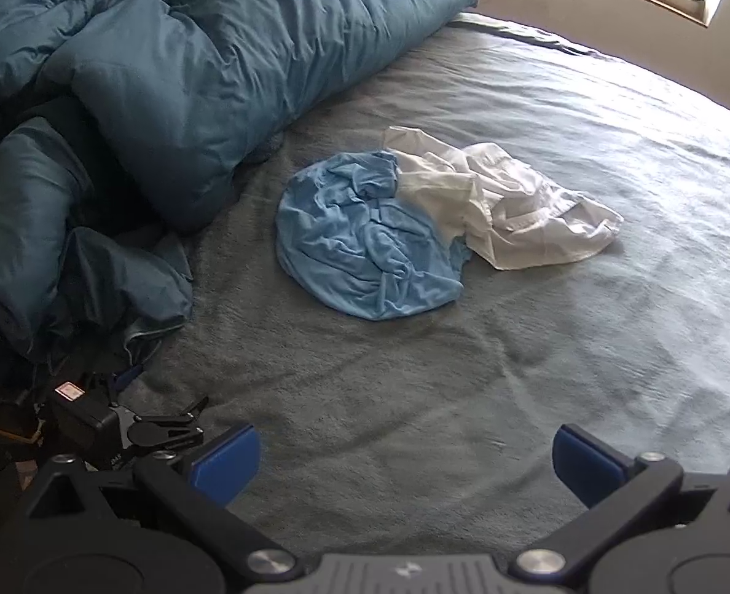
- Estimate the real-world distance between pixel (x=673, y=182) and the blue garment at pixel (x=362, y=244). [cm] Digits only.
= 69.4
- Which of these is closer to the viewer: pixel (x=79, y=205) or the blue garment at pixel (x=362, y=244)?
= pixel (x=79, y=205)
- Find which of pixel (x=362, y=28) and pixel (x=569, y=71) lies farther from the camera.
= pixel (x=569, y=71)
